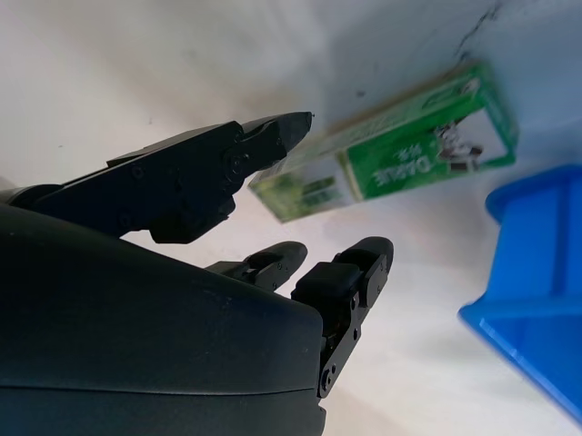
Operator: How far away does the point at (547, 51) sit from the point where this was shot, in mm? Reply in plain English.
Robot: From the viewpoint of this photo, the point at (547, 51) is 130 millimeters away.
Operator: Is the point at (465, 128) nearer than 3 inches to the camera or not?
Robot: No.
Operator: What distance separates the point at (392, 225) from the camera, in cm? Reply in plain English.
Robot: The camera is separated from the point at (392, 225) by 23.2 centimeters.
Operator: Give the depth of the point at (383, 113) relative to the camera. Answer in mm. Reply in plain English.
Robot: The distance between the lens and the point at (383, 113) is 170 millimeters.
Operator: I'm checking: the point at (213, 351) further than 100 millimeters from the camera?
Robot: No.
